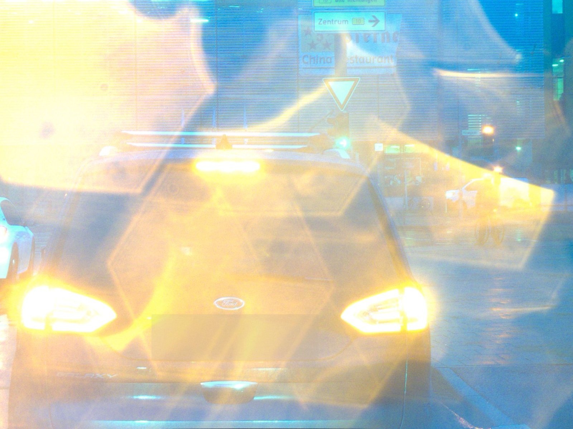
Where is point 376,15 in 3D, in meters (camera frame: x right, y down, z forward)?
(2.00, -4.37, 27.07)

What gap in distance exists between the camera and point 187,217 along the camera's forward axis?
4.71 meters

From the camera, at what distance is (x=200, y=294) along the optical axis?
469 cm

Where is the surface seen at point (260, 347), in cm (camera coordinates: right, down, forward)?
(-10, 51, 471)

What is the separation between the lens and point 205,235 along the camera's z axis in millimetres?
4704

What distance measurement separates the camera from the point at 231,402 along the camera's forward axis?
15.4 feet

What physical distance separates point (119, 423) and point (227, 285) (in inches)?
26.0

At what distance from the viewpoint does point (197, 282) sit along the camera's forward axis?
4711 mm

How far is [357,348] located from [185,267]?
2.41 feet

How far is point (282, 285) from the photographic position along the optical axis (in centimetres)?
475

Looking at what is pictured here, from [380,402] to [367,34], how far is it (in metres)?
22.9

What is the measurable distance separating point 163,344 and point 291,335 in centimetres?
49

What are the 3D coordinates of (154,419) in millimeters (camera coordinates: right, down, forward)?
(-499, 773, 4635)

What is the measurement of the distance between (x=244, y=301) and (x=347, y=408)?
565 millimetres

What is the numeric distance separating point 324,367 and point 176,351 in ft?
1.87

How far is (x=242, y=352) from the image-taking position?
15.5 ft

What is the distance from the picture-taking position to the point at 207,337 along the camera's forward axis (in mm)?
4739

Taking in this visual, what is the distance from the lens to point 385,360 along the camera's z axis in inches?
189
